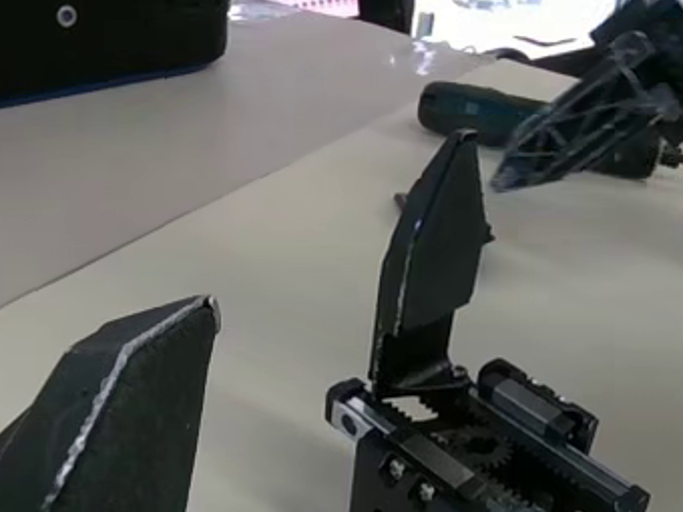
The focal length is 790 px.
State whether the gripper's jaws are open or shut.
The jaws are open, with a wide gap between them.
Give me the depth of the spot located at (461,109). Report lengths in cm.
Around 53.0 cm
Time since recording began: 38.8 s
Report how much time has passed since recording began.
38.8 seconds have passed since recording began.
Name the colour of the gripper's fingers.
The gripper's fingers are black.
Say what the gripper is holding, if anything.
The gripper isn't holding anything.
